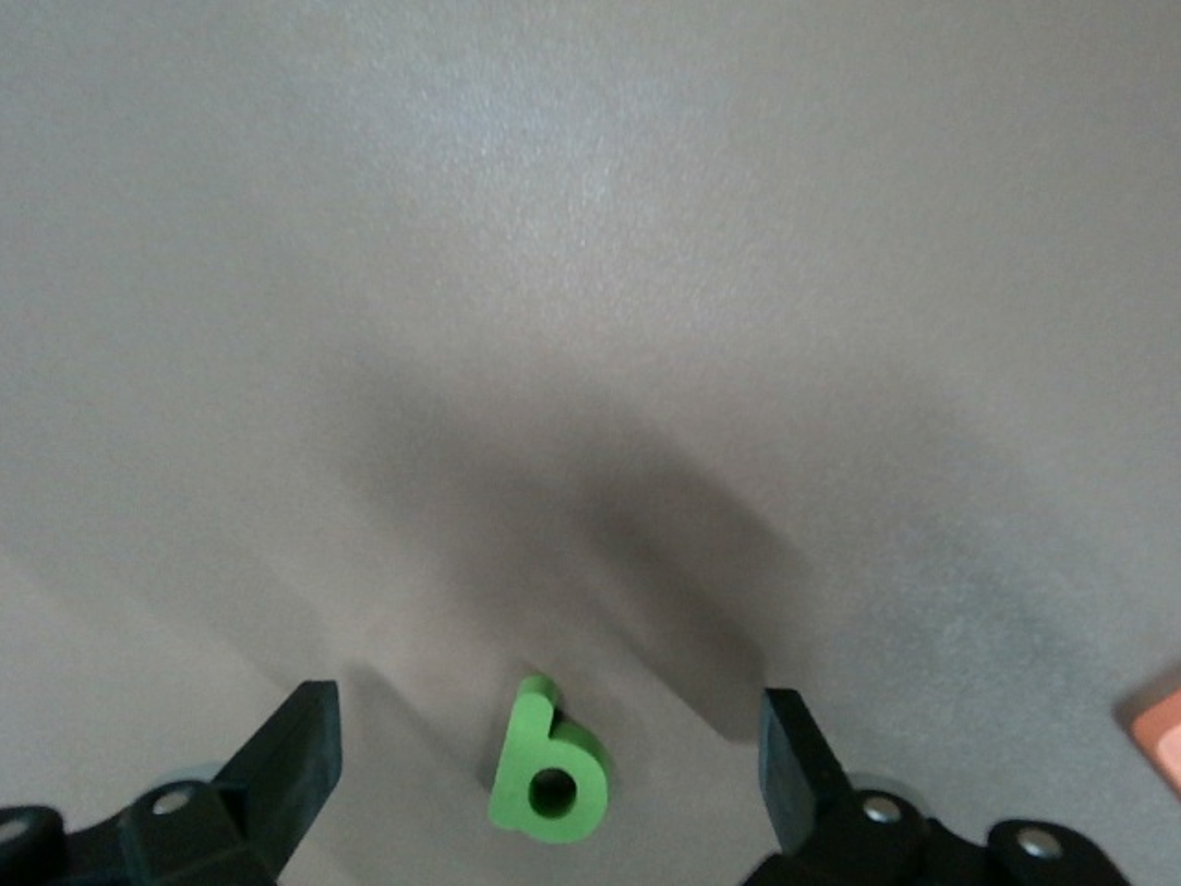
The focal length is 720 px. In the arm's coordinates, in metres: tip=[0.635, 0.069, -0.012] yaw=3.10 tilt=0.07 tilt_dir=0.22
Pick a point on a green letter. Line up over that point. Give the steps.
Green letter: at (550, 774)
Spot straight below the gripper: (551, 721)
Error right in the image ~ 0.000 m
Error up in the image ~ -0.010 m
Image right, in the arm's axes = (cos(yaw), sin(yaw)) = (cos(3.10), sin(3.10)) = (-0.999, 0.042)
Image up, in the arm's axes = (-sin(yaw), cos(yaw)) = (-0.042, -0.999)
Move = error right * image right + error up * image up = 0.000 * (-0.999, 0.042) + (-0.010) * (-0.042, -0.999) = (0.000, 0.010) m
Goal = tip + move = (0.635, 0.069) + (0.000, 0.010) = (0.635, 0.079) m
Length of the move = sqrt(0.000**2 + 0.010**2) = 0.010 m
Lined up before the move (within 0.02 m)? 0.010 < 0.02, so yes
